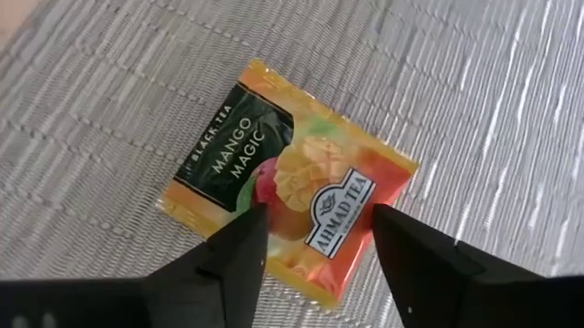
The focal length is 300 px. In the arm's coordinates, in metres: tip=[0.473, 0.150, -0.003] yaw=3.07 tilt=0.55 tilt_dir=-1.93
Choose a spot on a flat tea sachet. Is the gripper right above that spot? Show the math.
Flat tea sachet: pixel (284, 178)
Where the gripper would land: (325, 215)
Error right in the image: about -0.015 m
Error up in the image: about 0.014 m
Image right, in the arm's axes = (cos(yaw), sin(yaw)) = (cos(3.07), sin(3.07)) = (-0.997, 0.072)
Image up, in the arm's axes = (-sin(yaw), cos(yaw)) = (-0.072, -0.997)
Move = error right * image right + error up * image up = -0.015 * (-0.997, 0.072) + 0.014 * (-0.072, -0.997) = (0.014, -0.015) m
Goal = tip + move = (0.473, 0.150) + (0.014, -0.015) = (0.487, 0.135) m
Distance to move = sqrt(0.014^2 + (-0.015)^2) = 0.021 m
Lined up (within 0.02 m)? 0.021 >= 0.02, so no
